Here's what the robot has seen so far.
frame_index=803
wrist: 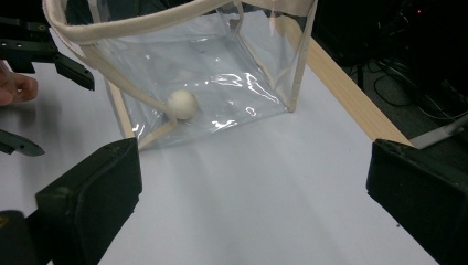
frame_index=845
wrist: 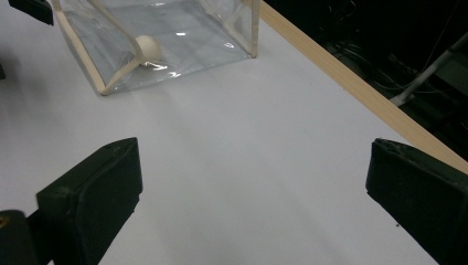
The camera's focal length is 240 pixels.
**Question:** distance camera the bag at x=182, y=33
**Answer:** 40.6 cm

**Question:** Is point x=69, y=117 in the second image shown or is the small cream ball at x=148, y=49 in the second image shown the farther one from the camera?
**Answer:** the small cream ball at x=148, y=49 in the second image shown

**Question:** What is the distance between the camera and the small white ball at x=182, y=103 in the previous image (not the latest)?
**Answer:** 30.9 cm

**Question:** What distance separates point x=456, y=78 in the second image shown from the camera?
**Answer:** 117.9 cm

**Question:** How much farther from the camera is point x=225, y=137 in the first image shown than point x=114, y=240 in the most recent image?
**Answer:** 12.8 cm

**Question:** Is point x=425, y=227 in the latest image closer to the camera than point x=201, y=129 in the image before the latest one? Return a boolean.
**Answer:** true

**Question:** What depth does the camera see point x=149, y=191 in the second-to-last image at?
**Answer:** 27.1 cm

